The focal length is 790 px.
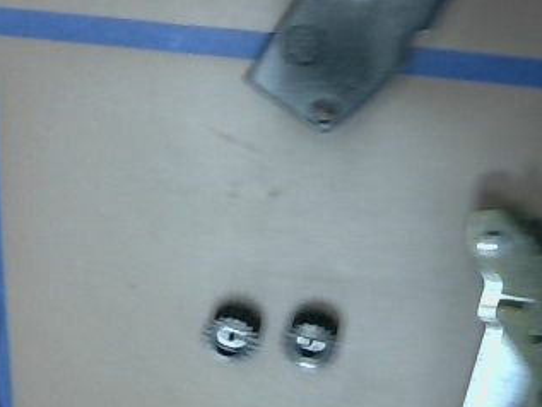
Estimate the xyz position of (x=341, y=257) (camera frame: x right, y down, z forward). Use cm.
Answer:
(2.7, 2.0, 30.0)

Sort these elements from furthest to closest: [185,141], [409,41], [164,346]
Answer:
[164,346] > [185,141] > [409,41]

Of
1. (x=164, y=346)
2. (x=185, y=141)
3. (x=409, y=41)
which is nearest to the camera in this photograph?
(x=409, y=41)

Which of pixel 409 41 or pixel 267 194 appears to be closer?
pixel 409 41

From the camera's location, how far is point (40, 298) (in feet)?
1.08

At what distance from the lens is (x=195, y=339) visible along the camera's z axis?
32.5cm

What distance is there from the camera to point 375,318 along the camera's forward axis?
0.31 meters

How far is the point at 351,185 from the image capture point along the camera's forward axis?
0.29 m

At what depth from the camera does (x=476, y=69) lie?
0.27 meters

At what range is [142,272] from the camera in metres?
0.32

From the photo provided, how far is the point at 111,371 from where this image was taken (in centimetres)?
33.7

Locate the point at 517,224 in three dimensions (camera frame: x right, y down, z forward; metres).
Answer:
(0.084, 0.007, 0.264)

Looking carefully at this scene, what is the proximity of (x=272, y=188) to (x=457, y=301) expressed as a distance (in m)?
0.08

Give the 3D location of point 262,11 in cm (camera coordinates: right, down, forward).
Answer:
(-0.3, -6.6, 27.1)

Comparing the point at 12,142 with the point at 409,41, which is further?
the point at 12,142

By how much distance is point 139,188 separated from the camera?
304mm

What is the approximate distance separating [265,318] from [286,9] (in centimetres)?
12.1

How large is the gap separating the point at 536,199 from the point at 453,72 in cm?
5.6

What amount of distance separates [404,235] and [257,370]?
0.277 ft

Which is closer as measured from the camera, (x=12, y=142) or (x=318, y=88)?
(x=318, y=88)

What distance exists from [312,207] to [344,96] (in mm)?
48

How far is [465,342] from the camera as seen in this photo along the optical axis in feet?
1.00

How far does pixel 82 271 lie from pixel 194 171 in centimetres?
6.3
